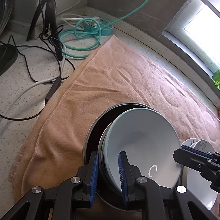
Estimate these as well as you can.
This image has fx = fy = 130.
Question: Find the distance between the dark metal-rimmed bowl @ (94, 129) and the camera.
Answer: Approx. 5.5 in.

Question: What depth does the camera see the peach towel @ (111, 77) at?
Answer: Approx. 11.0 in.

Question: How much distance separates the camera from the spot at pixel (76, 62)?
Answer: Approx. 12.3 in.

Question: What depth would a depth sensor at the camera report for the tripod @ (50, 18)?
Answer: Approx. 8.4 in.

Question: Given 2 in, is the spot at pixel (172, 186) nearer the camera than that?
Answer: Nope.

